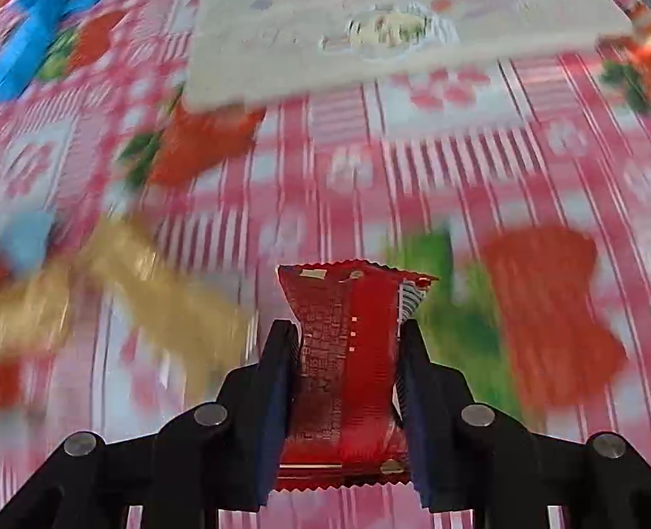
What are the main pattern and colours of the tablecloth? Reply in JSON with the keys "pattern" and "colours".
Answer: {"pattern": "checks and stripes with printed designs", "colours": ["pink", "white"]}
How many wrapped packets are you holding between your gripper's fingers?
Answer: I'm holding one wrapped packet.
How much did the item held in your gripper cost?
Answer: I can't tell its price from the photo.
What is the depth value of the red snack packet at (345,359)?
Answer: about 10.8 centimetres
